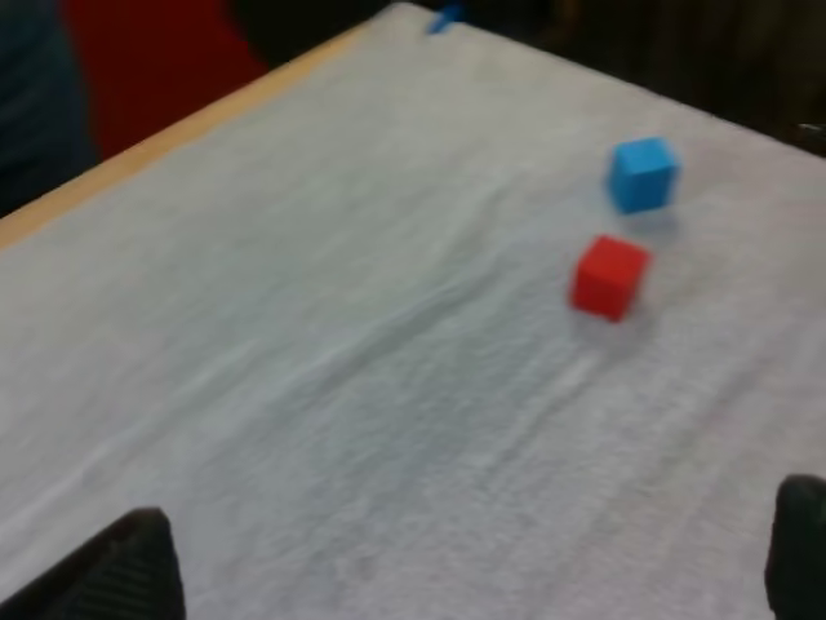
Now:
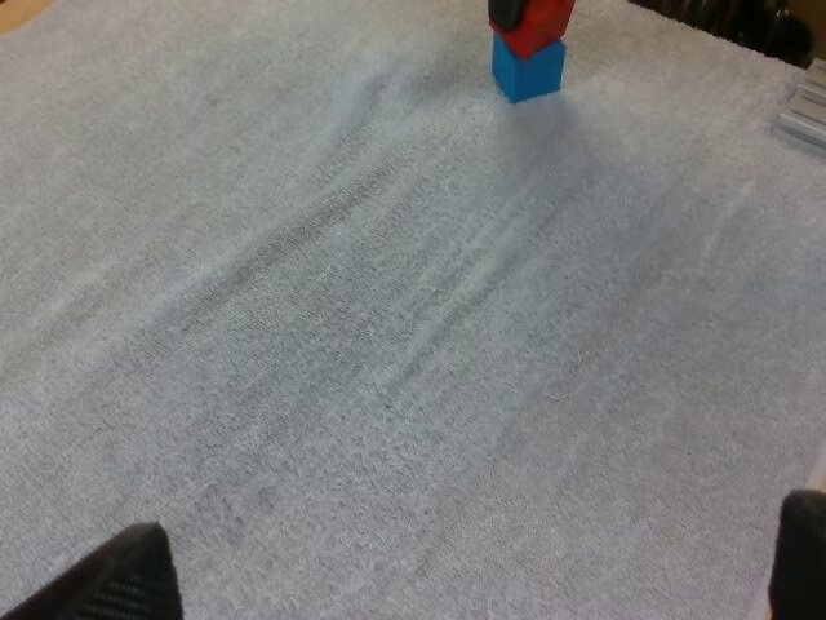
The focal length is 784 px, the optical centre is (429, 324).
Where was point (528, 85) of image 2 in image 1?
[638, 199]
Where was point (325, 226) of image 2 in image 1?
[439, 320]
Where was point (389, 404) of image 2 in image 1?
[486, 487]
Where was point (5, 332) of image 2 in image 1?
[155, 401]
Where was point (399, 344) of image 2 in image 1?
[499, 430]
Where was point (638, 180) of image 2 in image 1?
[740, 289]
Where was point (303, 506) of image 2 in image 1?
[400, 577]
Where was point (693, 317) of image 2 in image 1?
[793, 422]
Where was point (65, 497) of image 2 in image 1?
[191, 550]
